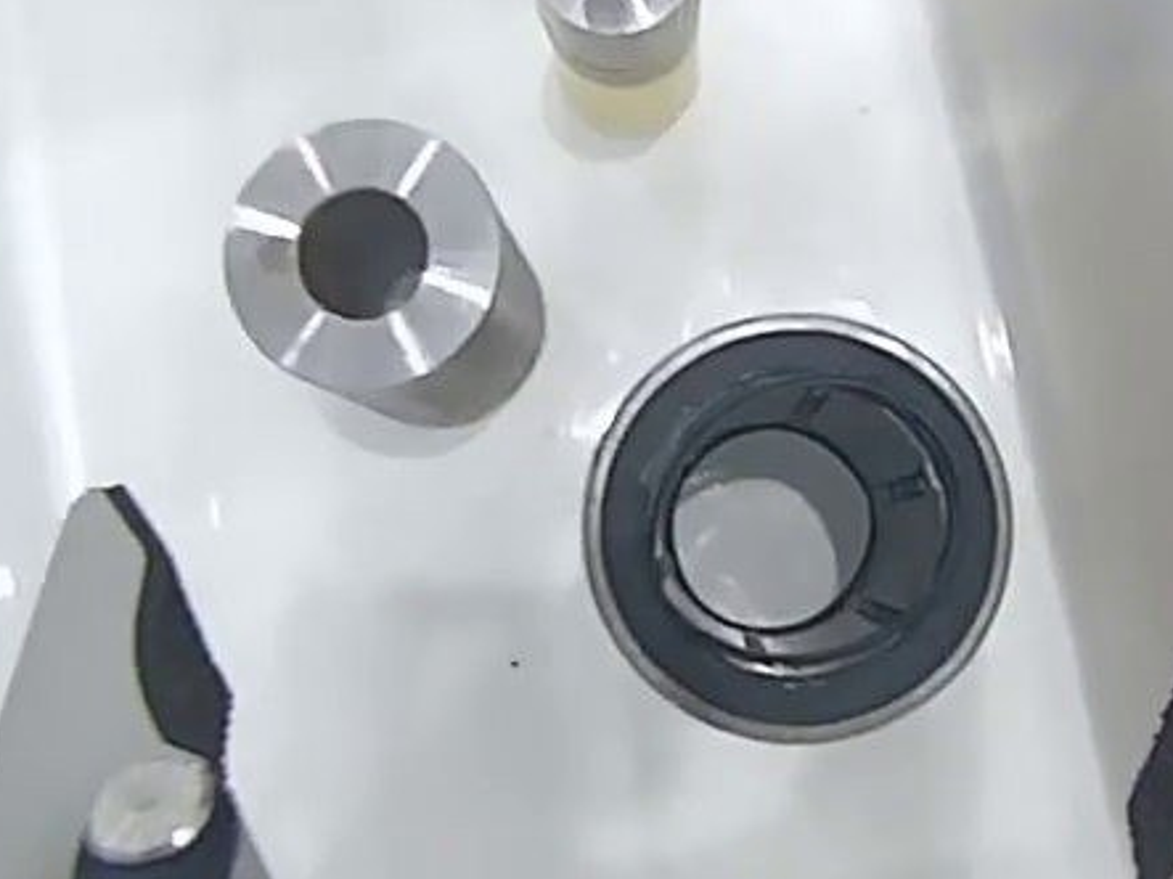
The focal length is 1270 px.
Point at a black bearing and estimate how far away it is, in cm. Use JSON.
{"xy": [808, 689], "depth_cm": 14.9}
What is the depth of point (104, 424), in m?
0.219
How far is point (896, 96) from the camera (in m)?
0.227
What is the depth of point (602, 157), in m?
0.225
